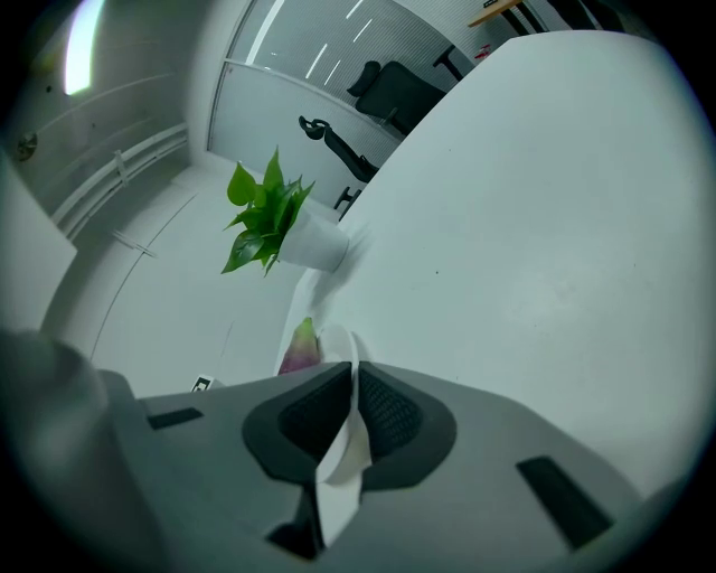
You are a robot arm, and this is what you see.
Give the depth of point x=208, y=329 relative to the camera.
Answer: 41.1 in
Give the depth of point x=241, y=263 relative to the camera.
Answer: 8.4 in
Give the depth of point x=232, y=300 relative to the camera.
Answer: 48.2 in
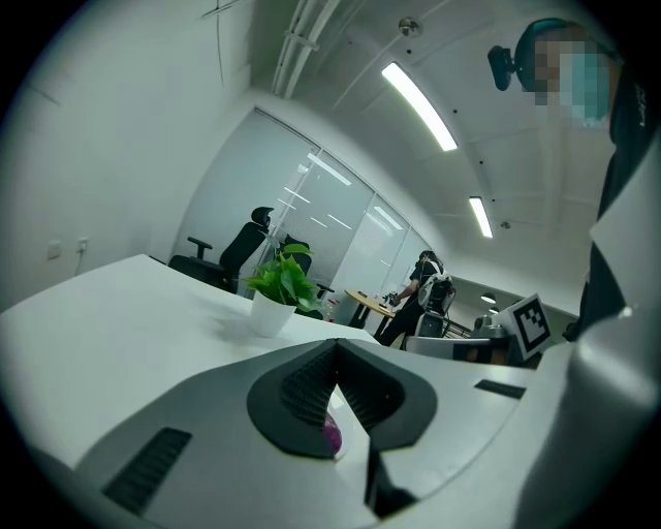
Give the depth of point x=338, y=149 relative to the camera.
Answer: 79.4 in
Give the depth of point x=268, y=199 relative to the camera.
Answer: 70.4 in
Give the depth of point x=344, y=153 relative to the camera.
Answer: 81.6 in
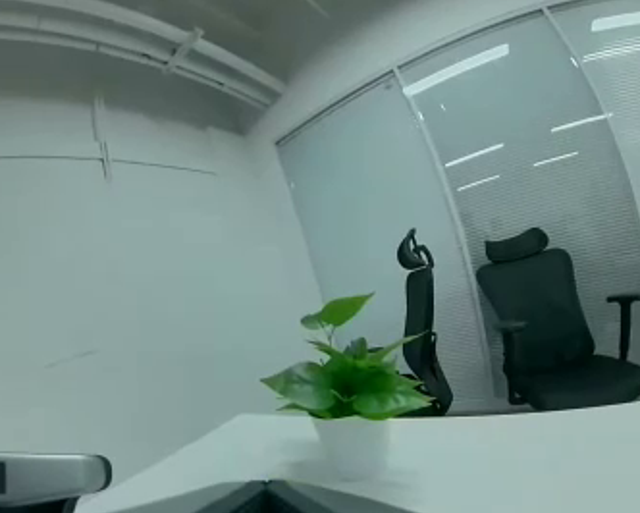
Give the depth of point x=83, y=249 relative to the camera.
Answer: 48.6 in
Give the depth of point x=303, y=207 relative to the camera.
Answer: 96.6 in
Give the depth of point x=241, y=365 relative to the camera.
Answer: 65.5 in
